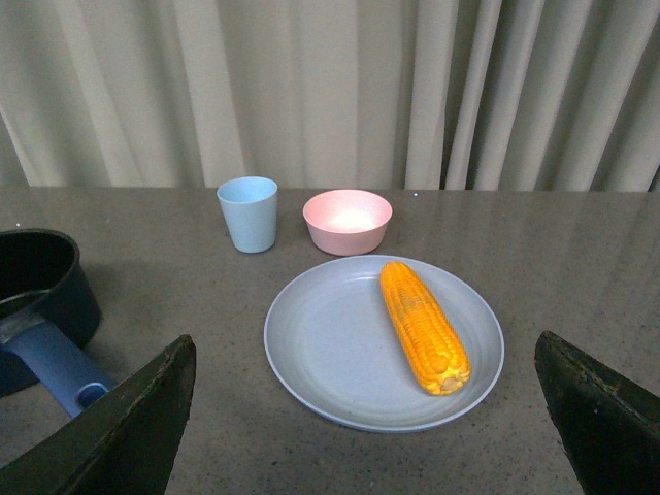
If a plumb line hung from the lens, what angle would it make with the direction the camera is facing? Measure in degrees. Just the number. 57
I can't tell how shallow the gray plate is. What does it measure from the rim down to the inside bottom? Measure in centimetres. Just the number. 2.4
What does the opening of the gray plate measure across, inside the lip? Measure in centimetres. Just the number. 21.4
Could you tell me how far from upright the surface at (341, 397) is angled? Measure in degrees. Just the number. 86
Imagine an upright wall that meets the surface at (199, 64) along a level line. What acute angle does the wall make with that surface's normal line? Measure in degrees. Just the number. 87
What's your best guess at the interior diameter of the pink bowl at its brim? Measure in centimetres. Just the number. 10.8
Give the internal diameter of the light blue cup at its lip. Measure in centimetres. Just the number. 7.0
